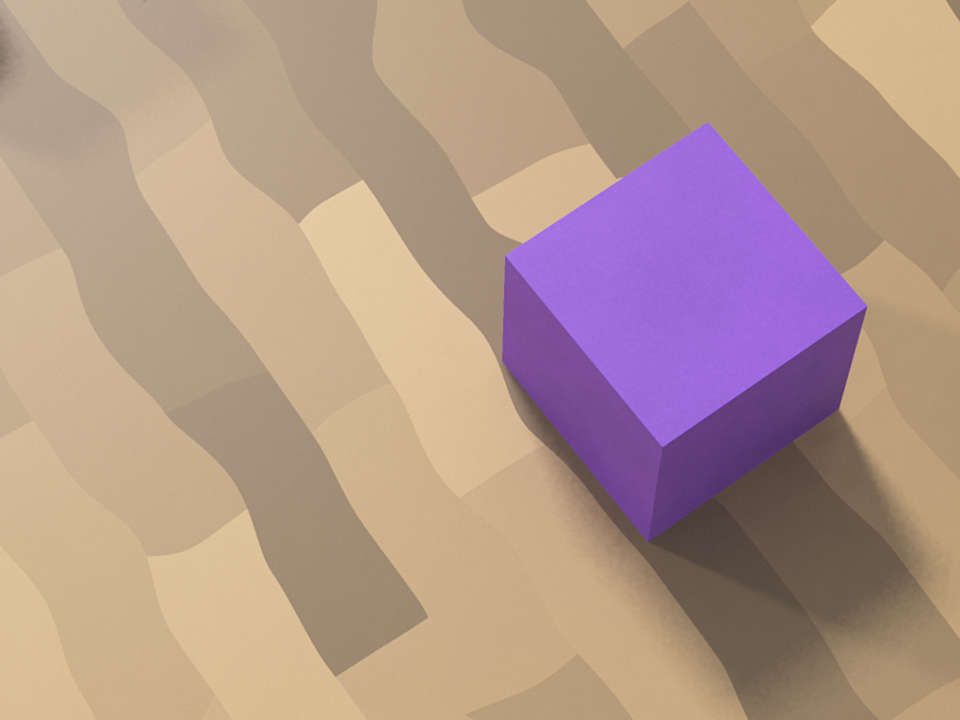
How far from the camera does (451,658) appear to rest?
0.604 m

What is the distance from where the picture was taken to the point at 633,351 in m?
0.578

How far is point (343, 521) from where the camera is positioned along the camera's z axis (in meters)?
0.615

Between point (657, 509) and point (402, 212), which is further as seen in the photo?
point (402, 212)

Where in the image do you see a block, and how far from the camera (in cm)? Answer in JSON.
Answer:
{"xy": [678, 329], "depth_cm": 58.0}

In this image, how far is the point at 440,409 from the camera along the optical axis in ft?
2.051

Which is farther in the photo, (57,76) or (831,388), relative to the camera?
(57,76)

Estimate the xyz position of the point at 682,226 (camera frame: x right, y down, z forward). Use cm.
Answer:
(3.8, -2.5, 58.8)

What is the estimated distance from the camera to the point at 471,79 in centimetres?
65.6

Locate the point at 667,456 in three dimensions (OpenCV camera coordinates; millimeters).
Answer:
(34, 18, 576)

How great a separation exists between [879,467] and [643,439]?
6.6 centimetres

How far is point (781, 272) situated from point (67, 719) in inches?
6.29

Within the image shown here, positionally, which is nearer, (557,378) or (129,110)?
(557,378)

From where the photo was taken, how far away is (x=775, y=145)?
2.132 feet

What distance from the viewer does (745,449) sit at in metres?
0.606

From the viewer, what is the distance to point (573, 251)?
58.6cm

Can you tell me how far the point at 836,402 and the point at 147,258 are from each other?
14.2 cm

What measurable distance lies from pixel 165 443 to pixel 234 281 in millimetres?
38
